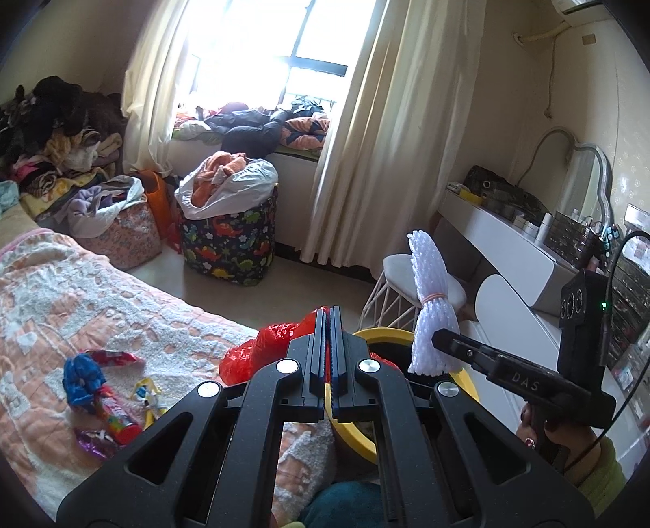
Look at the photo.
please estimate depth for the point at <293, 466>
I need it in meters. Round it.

0.21 meters

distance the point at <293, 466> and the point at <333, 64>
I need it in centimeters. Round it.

232 centimeters

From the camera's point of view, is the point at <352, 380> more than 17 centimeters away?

No

